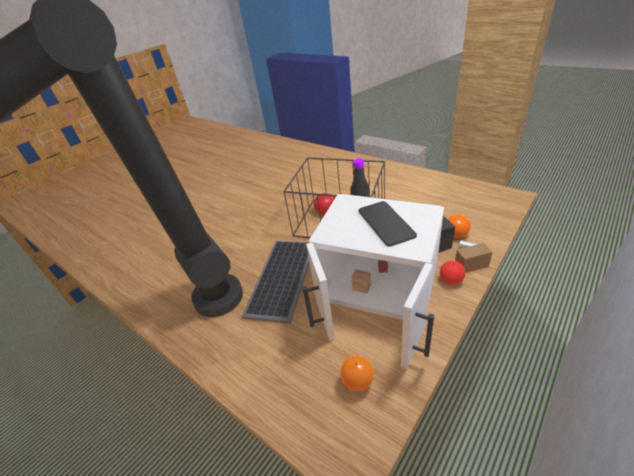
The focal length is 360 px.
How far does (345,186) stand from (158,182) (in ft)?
2.58

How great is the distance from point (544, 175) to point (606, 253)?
0.79 m

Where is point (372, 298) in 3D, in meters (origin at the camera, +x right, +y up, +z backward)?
(0.141, -0.153, -0.914)

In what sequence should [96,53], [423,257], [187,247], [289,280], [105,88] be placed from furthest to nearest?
1. [289,280]
2. [187,247]
3. [423,257]
4. [105,88]
5. [96,53]

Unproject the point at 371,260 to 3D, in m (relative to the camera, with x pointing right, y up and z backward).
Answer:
(0.153, -0.064, -1.021)

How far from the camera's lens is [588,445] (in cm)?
65.9

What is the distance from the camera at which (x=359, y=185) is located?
1.06m

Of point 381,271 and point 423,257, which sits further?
point 381,271

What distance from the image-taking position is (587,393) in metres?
0.82

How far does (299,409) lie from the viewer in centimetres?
73.5

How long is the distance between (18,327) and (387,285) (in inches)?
82.32

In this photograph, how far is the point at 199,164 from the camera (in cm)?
167.3

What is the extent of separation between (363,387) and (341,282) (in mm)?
310

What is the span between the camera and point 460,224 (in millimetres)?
1033

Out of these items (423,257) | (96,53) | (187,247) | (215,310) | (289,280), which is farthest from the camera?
(289,280)

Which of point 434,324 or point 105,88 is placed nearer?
point 105,88

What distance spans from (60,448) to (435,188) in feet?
5.74

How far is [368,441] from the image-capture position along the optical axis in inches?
26.53

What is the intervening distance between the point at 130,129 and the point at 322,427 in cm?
65.9

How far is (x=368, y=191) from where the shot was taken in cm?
107.8

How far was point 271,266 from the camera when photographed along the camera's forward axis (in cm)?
105.3

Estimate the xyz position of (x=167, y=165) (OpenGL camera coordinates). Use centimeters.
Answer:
(-29.9, 14.5, -72.4)

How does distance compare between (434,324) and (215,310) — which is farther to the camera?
(215,310)
